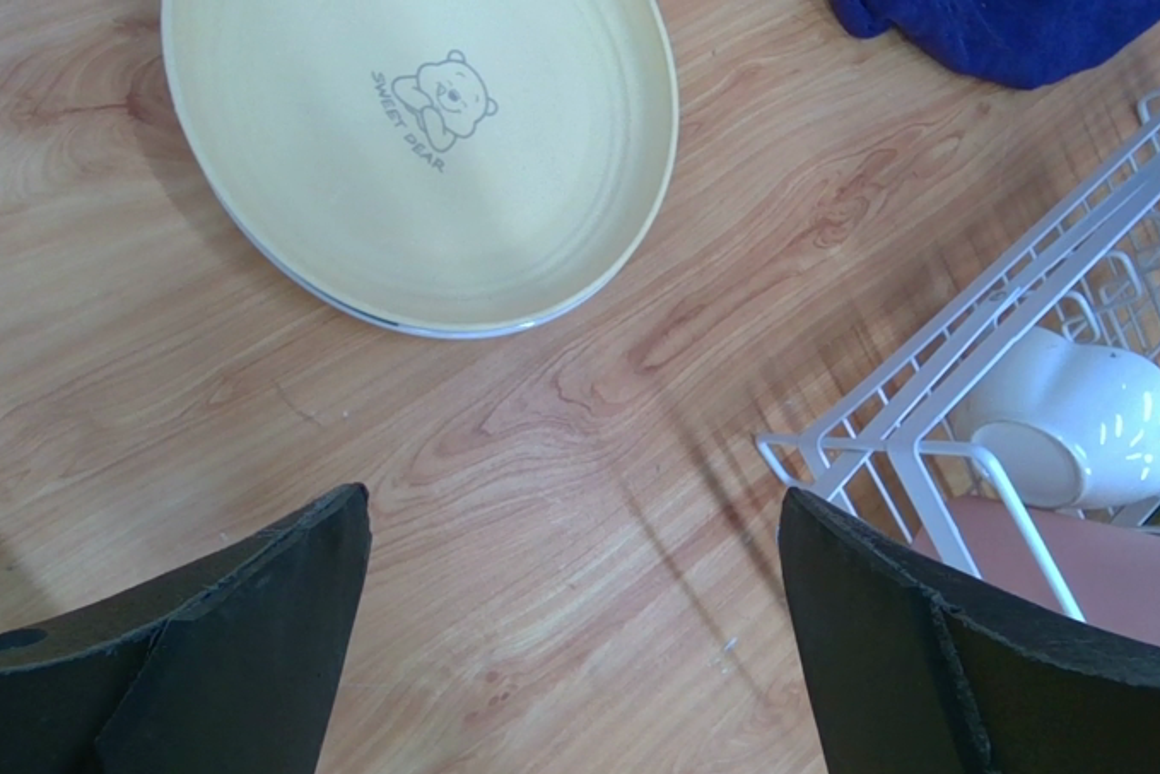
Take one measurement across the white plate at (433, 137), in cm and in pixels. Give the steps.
True size ≈ 18.4 cm
Edges: (204, 169), (670, 169)
Size in the image = 670 - 204 = 466 px
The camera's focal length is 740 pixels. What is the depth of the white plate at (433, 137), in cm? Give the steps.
Depth = focal length × true size / size in the image = 740 × 18.4 / 466 = 29.2 cm
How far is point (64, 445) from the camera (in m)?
0.26
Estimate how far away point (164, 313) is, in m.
0.28
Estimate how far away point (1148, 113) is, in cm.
50.3
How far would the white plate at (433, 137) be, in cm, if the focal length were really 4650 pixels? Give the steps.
Depth = focal length × true size / size in the image = 4650 × 18.4 / 466 = 183.6 cm
